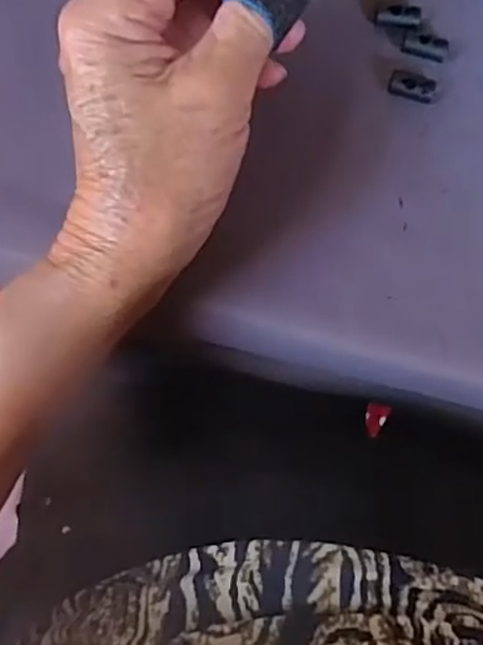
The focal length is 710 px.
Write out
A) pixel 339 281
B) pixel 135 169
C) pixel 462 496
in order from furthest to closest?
pixel 462 496, pixel 339 281, pixel 135 169

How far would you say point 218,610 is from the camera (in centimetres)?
25.4

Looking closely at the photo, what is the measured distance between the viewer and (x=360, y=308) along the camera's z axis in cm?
28.7

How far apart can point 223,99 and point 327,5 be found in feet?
0.345

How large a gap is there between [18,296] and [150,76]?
0.272ft

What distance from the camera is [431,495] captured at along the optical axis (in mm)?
418

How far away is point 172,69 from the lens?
22.7 cm

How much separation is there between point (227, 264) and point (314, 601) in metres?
0.132

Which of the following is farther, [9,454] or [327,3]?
[327,3]

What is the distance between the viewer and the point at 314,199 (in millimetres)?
289

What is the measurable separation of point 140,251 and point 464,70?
16.5 centimetres

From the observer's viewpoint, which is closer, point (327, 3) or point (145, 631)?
point (145, 631)

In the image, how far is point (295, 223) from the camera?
287 millimetres

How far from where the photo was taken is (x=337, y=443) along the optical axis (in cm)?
43.5

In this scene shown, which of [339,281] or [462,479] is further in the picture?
[462,479]

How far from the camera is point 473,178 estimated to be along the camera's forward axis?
0.295 metres

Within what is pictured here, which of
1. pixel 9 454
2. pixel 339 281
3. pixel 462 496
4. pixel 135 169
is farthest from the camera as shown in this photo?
pixel 462 496

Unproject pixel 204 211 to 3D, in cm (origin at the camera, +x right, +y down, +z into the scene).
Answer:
(-1.2, -3.6, 23.5)

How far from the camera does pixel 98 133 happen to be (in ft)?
0.736

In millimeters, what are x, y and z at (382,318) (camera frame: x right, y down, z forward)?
(57, -2, 288)

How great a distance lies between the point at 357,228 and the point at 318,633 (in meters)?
0.155

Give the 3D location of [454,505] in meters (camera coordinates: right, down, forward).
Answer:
(0.126, 0.108, 0.415)

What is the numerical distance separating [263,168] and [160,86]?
0.243 ft
